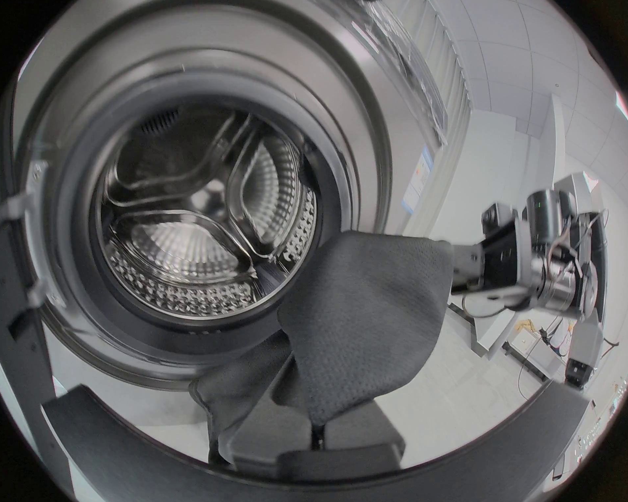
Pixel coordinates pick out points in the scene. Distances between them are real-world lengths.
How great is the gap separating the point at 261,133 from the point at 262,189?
14.2 cm

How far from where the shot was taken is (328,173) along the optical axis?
0.559 ft

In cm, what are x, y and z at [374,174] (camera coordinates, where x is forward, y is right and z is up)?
(20.0, 7.7, 9.8)

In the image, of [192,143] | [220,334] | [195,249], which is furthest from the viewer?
[195,249]

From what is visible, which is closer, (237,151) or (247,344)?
(247,344)

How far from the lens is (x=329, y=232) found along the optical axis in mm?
239

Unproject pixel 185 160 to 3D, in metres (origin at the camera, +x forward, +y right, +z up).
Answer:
(0.284, -0.273, 0.193)

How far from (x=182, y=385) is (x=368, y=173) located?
0.40 metres

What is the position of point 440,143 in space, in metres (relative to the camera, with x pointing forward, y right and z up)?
(0.239, 0.235, 0.201)

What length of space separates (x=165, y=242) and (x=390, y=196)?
0.49 metres

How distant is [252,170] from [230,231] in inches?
6.58

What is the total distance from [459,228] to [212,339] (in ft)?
8.06

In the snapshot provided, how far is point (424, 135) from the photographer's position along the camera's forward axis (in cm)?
21.0

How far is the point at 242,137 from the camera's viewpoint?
32.8 centimetres

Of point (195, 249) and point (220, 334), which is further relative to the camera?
point (195, 249)

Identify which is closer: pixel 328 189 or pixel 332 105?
pixel 332 105

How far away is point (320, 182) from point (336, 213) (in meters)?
0.04

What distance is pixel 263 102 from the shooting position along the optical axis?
0.10 meters

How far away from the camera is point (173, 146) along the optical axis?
0.844 ft

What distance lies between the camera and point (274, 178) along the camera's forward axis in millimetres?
433

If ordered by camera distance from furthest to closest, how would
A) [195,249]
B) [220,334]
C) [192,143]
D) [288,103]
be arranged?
[195,249] → [192,143] → [220,334] → [288,103]

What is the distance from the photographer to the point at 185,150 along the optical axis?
10.85 inches

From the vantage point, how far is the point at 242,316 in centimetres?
26.9
